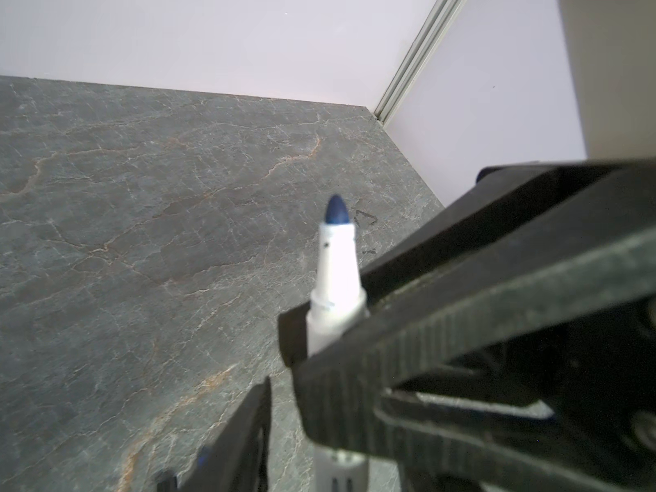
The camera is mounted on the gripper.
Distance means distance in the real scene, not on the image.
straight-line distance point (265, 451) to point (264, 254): 0.267 meters.
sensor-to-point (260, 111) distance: 0.496 meters.
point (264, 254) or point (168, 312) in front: Point (168, 312).
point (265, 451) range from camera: 0.088 meters.
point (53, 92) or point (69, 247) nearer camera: Point (69, 247).
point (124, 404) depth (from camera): 0.218 meters.
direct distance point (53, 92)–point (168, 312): 0.310 meters.
